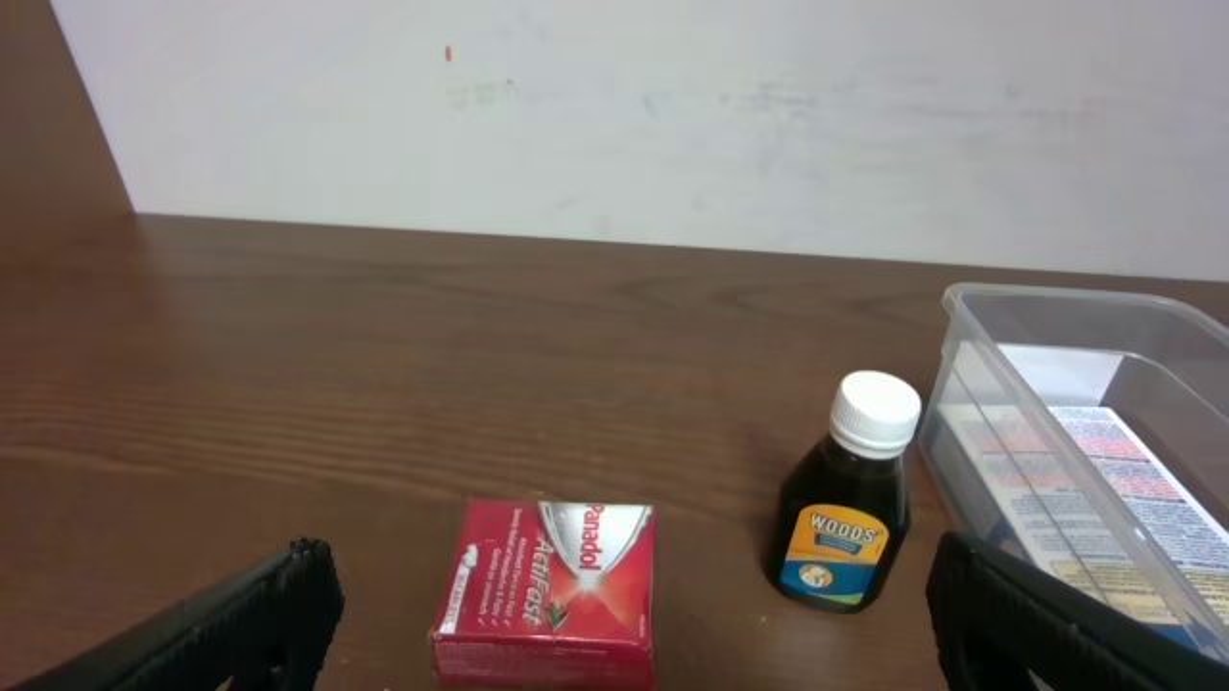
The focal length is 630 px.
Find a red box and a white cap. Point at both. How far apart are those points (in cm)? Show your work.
Red box: at (544, 622), depth: about 23.8 cm
White cap: at (876, 405), depth: about 22.9 cm
Offset across the image: about 14.9 cm
Depth offset = 23.8 - 22.9 = 0.9 cm
Distance = sqrt(offset across the image^2 + depth offset^2) = sqrt(14.9^2 + 0.9^2) = 14.9 cm
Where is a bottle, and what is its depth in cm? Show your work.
Position in the image: (842, 517)
Edges: (795, 466), (909, 516)
Size in pixels = sqrt((909 - 795)^2 + (516 - 466)^2) = 124 px
True size: about 4.9 cm
Depth = focal length * true size / size in pixels = 630 * 4.9 / 124 = 24.9 cm
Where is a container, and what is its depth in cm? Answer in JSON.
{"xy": [1085, 382], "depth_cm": 35.5}
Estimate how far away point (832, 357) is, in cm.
46.0
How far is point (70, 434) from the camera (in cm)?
36.3
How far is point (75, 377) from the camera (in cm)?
41.0
